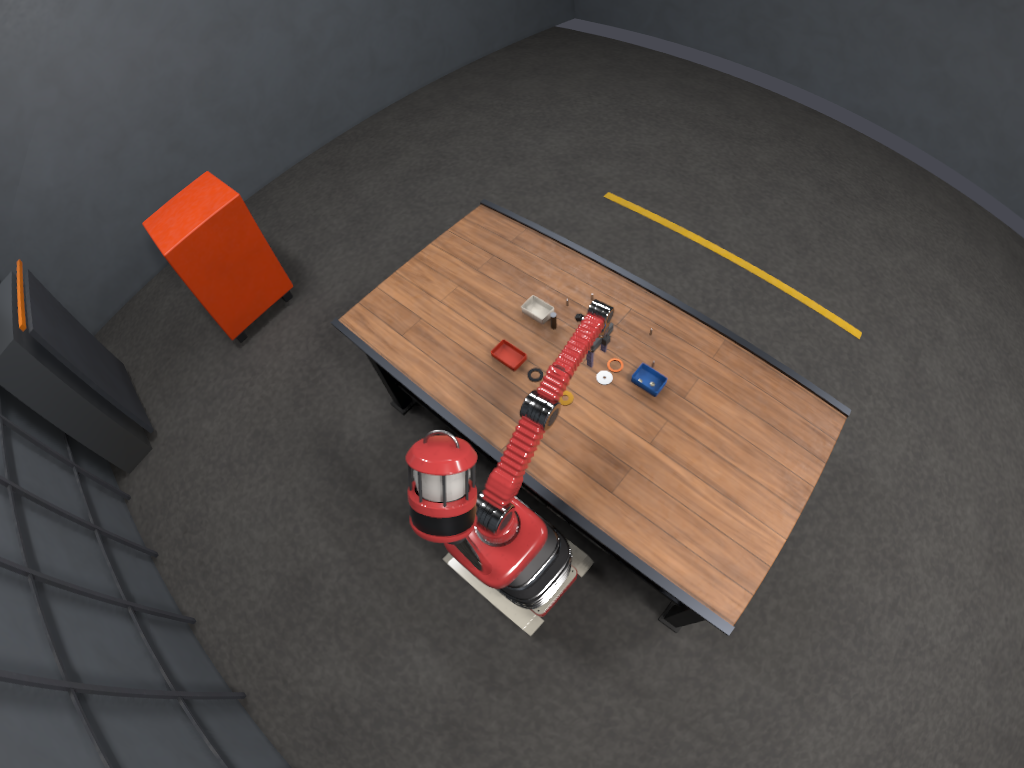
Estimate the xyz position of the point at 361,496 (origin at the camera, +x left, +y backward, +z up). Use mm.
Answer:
(901, -2830, -674)

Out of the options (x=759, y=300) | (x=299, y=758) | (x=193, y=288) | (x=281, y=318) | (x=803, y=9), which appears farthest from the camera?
(x=803, y=9)

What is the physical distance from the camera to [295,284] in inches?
150.81

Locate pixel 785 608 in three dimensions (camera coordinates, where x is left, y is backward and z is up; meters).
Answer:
(-1.495, -2.239, -1.227)

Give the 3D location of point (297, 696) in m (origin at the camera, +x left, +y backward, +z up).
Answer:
(1.201, -2.218, -1.750)

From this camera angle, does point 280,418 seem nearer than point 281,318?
Yes

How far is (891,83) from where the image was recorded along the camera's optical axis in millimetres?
4097

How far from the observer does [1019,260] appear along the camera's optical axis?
3350 millimetres

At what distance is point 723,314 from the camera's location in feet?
10.723

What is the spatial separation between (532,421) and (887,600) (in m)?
2.494

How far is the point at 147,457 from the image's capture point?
3100 mm

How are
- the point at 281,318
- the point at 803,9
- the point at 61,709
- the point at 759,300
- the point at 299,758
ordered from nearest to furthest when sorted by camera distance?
the point at 61,709
the point at 299,758
the point at 759,300
the point at 281,318
the point at 803,9

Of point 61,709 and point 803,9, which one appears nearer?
point 61,709

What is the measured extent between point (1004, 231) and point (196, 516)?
844.0cm

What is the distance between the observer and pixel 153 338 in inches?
147.48

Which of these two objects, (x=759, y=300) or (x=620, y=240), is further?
(x=620, y=240)

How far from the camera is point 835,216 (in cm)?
374.1

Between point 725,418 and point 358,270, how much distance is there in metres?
3.041

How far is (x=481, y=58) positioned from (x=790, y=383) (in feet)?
20.471

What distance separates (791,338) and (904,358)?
1.017 metres

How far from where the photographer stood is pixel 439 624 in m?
2.412

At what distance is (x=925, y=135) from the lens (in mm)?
4204

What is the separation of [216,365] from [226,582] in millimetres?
1749
